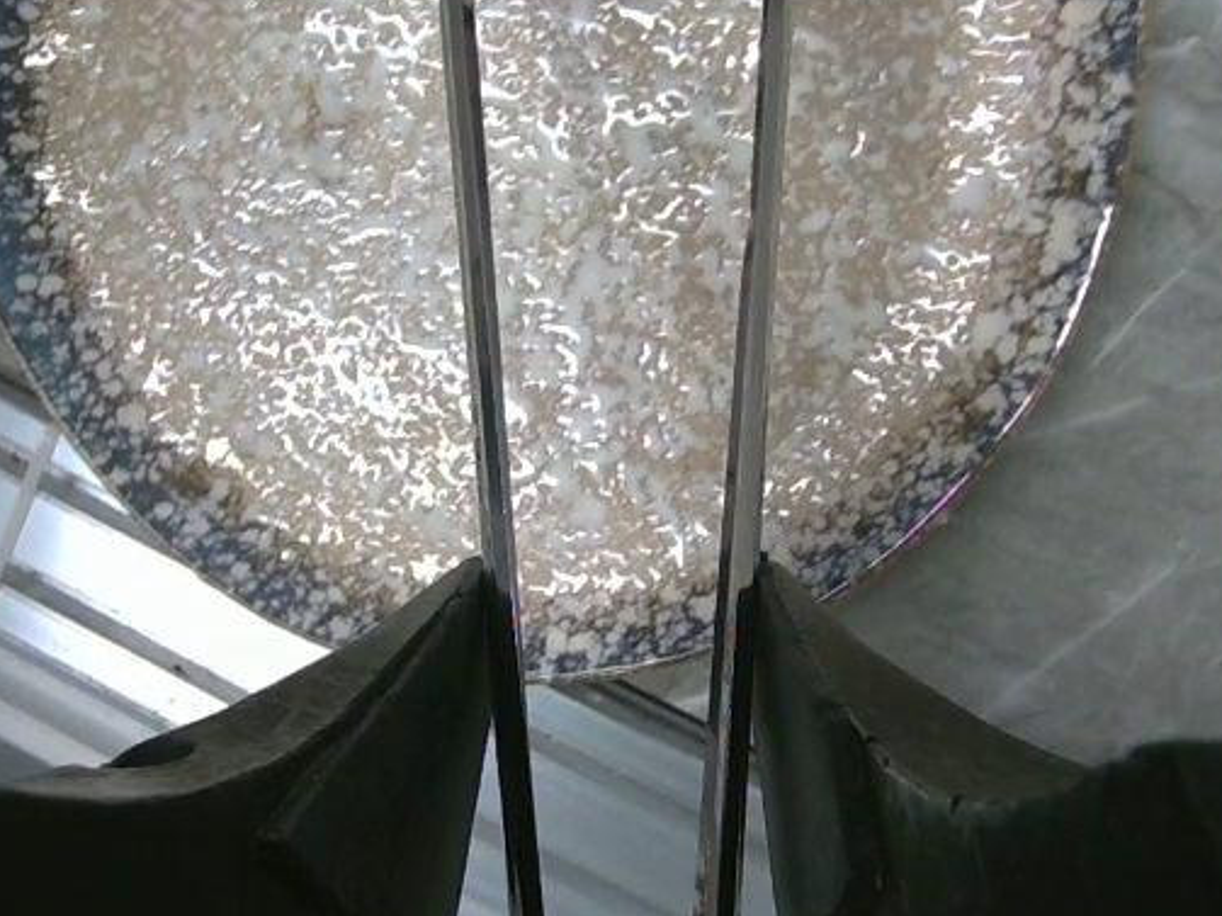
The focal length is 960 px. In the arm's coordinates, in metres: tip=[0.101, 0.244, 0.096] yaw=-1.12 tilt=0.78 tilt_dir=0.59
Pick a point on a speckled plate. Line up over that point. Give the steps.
Speckled plate: pixel (190, 76)
Going straight down, the gripper lands at: (683, 510)
Gap right in the picture ≈ -0.120 m
Gap up in the picture ≈ 0.105 m
Picture right, in the arm's axes = (cos(yaw), sin(yaw)) = (cos(-1.12), sin(-1.12)) = (0.436, -0.900)
Picture up, in the arm's axes = (-sin(yaw), cos(yaw)) = (0.900, 0.436)
Move = gap right × picture right + gap up × picture up = -0.120 × (0.436, -0.900) + 0.105 × (0.900, 0.436) = (0.042, 0.154) m
Goal = tip + move = (0.101, 0.244) + (0.042, 0.154) = (0.143, 0.398) m
Distance to move = √(0.042² + 0.154²) = 0.160 m
Lined up to begin with (within 0.02 m)? 0.160 ≥ 0.02, so no
